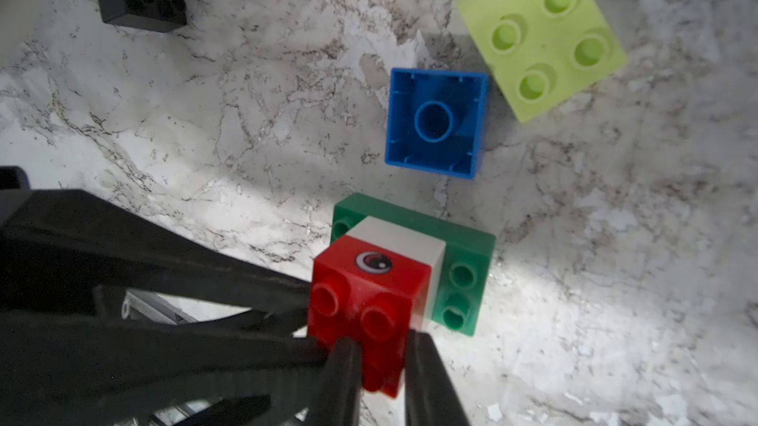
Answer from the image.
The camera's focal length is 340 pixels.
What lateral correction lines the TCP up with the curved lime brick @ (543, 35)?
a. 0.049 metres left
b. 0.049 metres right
b.

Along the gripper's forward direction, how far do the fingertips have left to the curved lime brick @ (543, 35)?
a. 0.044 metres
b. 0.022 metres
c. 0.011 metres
a.

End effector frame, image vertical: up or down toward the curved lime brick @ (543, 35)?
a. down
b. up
b.

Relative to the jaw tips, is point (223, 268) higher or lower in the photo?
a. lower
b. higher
b.

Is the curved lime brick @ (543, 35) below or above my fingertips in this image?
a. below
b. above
b.

